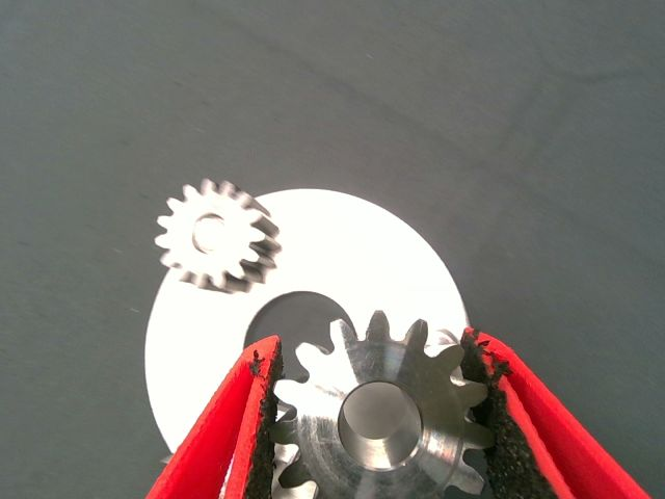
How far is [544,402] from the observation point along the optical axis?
69mm

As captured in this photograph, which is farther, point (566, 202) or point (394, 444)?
point (566, 202)

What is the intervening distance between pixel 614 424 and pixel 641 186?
0.327 ft

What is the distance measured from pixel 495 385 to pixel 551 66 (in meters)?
0.169

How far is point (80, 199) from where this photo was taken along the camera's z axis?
7.92 inches

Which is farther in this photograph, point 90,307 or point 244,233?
point 90,307

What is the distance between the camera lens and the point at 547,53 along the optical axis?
0.187m

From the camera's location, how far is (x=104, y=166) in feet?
0.668

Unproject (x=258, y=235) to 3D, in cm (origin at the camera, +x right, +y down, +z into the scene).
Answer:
(-3.1, -0.3, 15.3)

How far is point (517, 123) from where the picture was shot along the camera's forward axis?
184 mm

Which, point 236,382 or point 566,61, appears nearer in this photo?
point 236,382

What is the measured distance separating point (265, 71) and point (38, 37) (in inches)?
5.44

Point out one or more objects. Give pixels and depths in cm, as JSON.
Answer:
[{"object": "larger gear", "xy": [379, 416], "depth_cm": 7.5}]

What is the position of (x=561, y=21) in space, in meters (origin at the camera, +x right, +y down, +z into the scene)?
(0.107, -0.107, 0.189)

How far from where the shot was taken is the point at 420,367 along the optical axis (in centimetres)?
7.7

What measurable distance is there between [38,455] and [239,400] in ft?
0.554

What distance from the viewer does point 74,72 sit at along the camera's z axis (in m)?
0.218

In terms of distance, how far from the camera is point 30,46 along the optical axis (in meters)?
0.225
